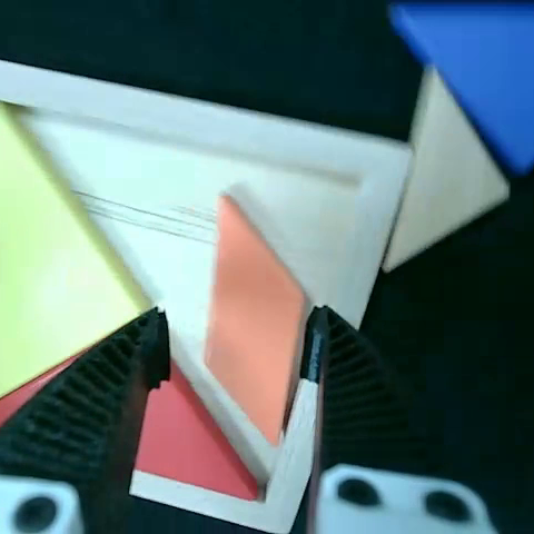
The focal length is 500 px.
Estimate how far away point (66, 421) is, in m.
0.092
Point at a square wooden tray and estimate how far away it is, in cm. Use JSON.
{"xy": [179, 116], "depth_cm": 13.4}
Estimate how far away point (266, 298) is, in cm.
14.6
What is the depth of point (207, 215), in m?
0.141
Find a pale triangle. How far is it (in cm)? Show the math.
Location: (447, 185)
Edge pixels: (411, 170), (508, 190)
Span in the image = √((508 - 411)² + (190 - 170)²) = 99 px
Actual span ≈ 2.4 cm
Depth = focal length × actual span / span in the image = 500 × 2.4 / 99 = 12.1 cm
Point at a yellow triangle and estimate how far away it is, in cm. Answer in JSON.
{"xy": [41, 274], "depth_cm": 15.4}
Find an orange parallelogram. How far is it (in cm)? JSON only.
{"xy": [251, 310], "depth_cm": 14.8}
